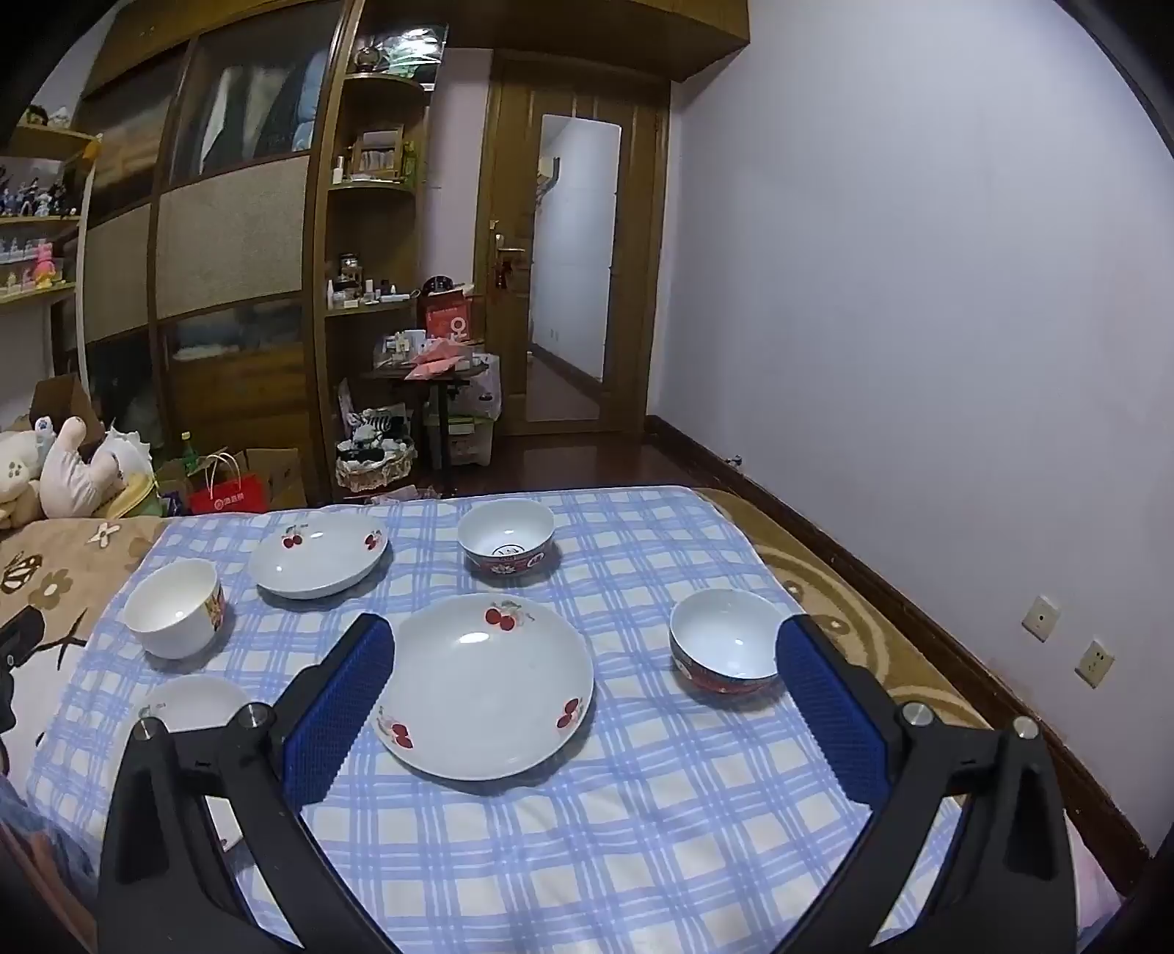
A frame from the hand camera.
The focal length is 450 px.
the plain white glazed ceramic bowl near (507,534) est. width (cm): 11
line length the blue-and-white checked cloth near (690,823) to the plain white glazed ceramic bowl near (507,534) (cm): 39
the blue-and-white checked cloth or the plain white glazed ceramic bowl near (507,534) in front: blue-and-white checked cloth
